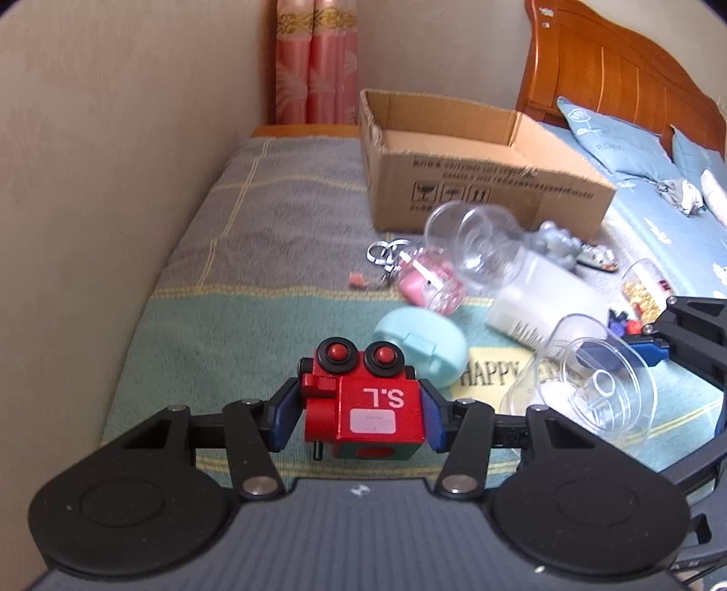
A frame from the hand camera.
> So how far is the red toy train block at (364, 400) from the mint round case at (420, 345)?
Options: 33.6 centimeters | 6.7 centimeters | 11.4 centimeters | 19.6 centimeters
6.7 centimeters
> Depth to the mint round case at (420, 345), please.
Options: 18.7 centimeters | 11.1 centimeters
18.7 centimeters
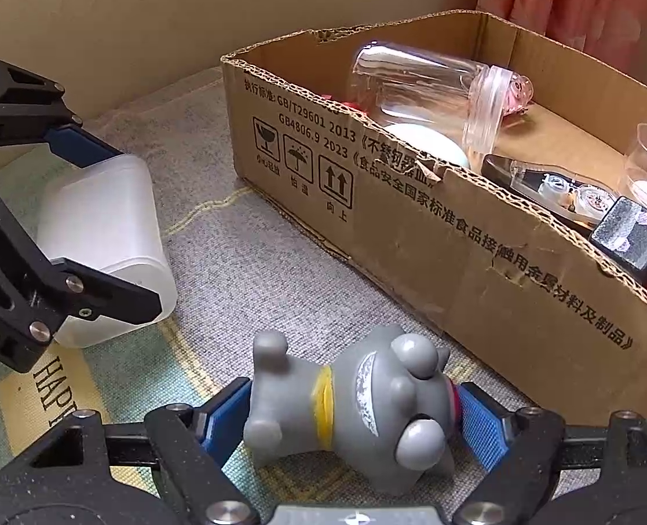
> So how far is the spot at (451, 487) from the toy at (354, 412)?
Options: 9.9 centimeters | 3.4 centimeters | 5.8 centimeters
5.8 centimeters
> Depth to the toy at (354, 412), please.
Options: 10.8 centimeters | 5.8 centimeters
10.8 centimeters
